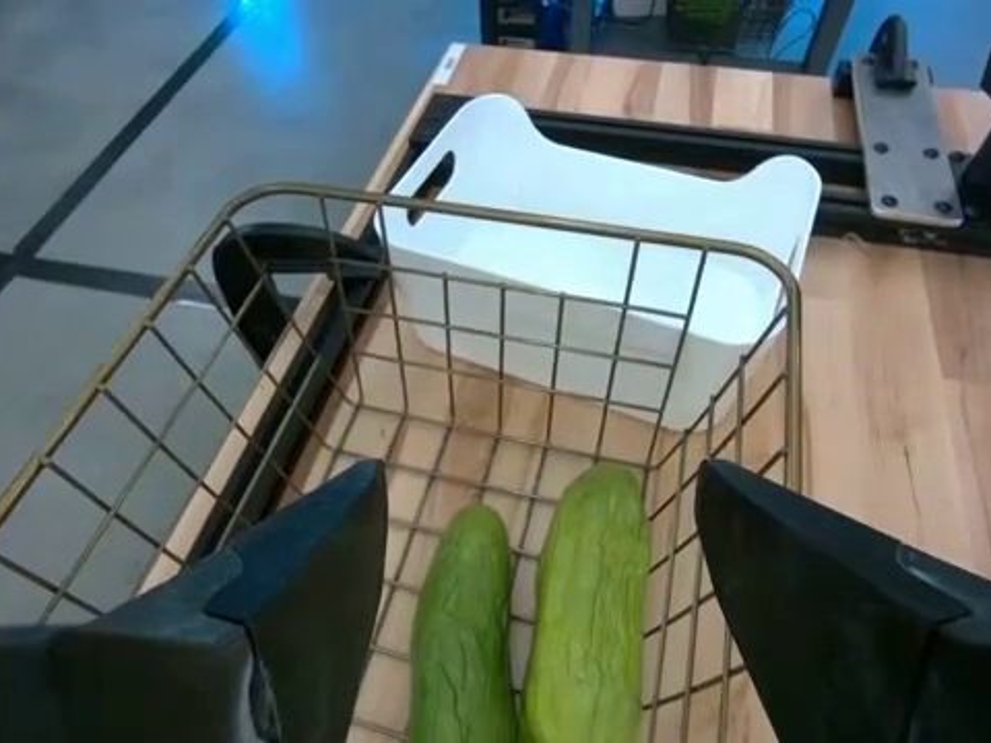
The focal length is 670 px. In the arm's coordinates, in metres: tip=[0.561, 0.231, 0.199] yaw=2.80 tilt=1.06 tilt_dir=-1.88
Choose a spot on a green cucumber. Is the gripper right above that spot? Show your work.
Green cucumber: at (463, 708)
Where the gripper would land: below the image
Error right in the image ≈ -0.026 m
Error up in the image ≈ 0.008 m
Image right, in the arm's axes = (cos(yaw), sin(yaw)) = (cos(2.80), sin(2.80)) = (-0.942, 0.335)
Image up, in the arm's axes = (-sin(yaw), cos(yaw)) = (-0.335, -0.942)
Move = error right * image right + error up * image up = -0.026 * (-0.942, 0.335) + 0.008 * (-0.335, -0.942) = (0.022, -0.016) m
Target = tip + move = (0.561, 0.231) + (0.022, -0.016) = (0.583, 0.215) m
Length of the move = sqrt(0.022^2 + (-0.016)^2) = 0.027 m
Lined up (within 0.02 m)? 0.027 >= 0.02, so no
